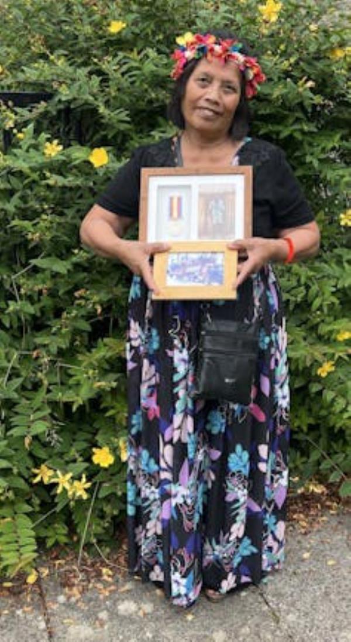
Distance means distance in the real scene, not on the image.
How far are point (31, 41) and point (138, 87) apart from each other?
27.5 inches

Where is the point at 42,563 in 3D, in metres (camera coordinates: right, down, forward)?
(-0.49, 0.90, 2.78)

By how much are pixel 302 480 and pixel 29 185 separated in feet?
5.43

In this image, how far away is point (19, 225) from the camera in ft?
8.95

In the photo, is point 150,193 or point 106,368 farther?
point 106,368

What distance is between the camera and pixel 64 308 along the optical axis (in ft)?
9.64

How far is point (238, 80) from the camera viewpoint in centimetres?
214

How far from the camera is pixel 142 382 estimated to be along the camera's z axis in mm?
2404

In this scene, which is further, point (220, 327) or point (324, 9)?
point (324, 9)

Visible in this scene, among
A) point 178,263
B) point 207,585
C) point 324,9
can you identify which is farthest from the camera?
point 324,9

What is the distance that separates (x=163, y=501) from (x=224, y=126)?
1.21 m

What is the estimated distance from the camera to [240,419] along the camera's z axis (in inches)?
93.3

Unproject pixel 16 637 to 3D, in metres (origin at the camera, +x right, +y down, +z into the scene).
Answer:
(-0.52, 1.03, 2.45)

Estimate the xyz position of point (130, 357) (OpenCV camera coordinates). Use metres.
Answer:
(-0.15, 0.12, 2.44)

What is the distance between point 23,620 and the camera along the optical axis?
2.51m

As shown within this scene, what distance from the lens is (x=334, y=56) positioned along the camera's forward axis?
3193mm

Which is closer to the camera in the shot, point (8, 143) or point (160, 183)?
point (160, 183)

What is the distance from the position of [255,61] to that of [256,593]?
179cm

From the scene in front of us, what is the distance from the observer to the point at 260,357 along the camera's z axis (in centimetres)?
237

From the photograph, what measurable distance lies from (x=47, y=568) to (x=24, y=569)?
0.66 feet

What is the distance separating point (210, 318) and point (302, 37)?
64.0 inches

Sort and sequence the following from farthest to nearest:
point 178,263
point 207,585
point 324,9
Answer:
point 324,9, point 207,585, point 178,263

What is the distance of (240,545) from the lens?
2.59 m
